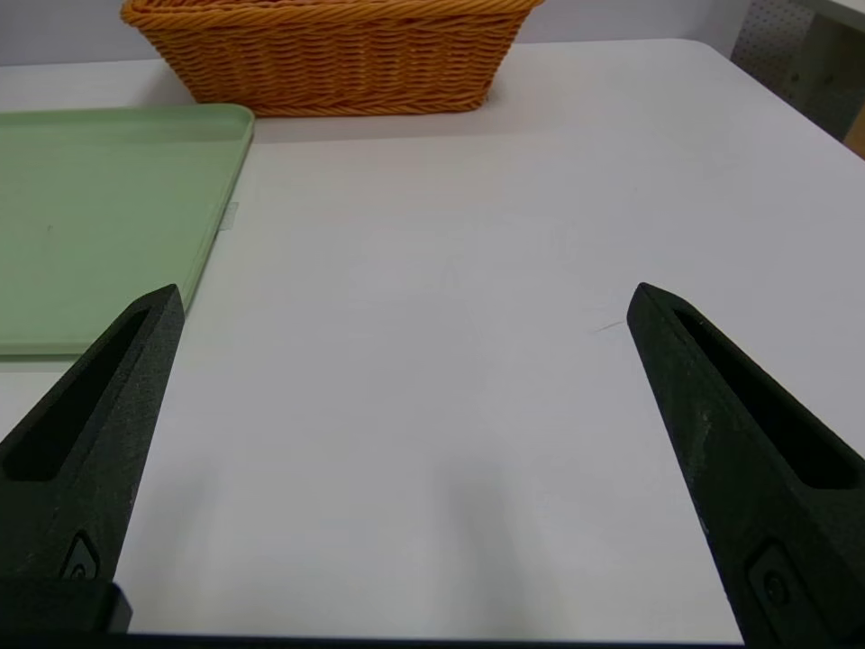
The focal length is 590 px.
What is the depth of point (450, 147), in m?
0.404
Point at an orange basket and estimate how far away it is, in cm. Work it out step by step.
Pixel: (286, 57)
Edges: (164, 58), (502, 58)
Size in the image = 502 - 164 = 338 px
Physical size ≈ 24.0 cm
Distance from the camera = focal length × physical size / size in the image = 590 × 24.0 / 338 = 41.9 cm
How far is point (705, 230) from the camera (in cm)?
31.6
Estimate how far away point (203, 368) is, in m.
0.260
